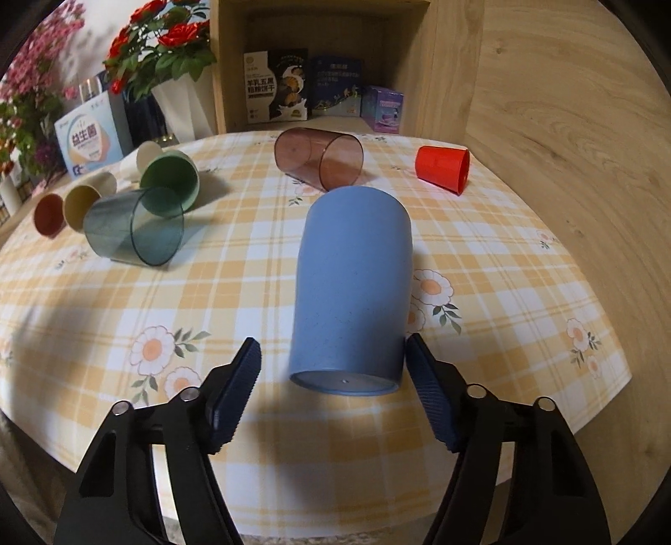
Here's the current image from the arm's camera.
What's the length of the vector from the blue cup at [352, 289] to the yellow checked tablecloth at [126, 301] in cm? 19.0
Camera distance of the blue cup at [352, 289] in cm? 11.0
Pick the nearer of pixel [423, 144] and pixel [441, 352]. pixel [441, 352]
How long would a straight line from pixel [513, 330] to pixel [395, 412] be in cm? 12.0
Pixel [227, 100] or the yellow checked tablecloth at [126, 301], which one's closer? yellow checked tablecloth at [126, 301]
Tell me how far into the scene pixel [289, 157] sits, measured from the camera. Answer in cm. 27.5
